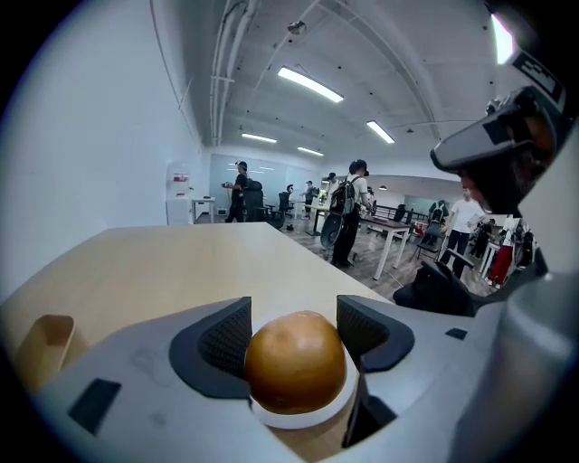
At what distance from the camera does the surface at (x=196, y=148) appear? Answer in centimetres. 259.4 cm
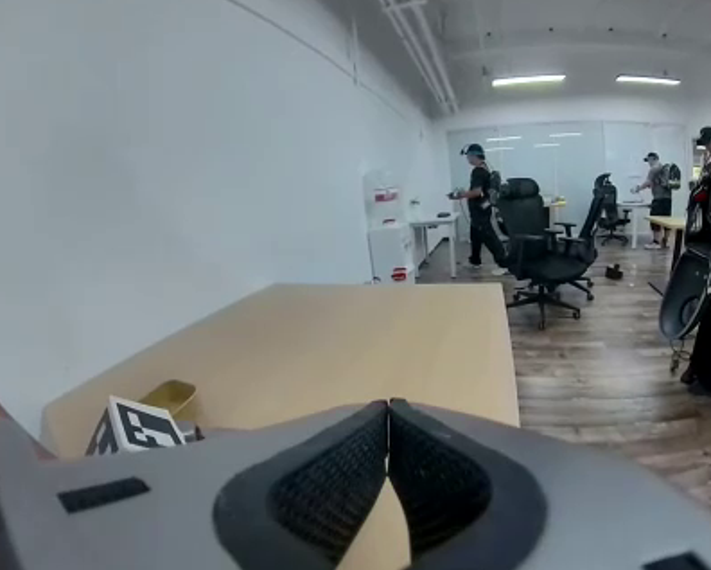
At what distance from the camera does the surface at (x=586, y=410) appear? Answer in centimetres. 94.4 cm
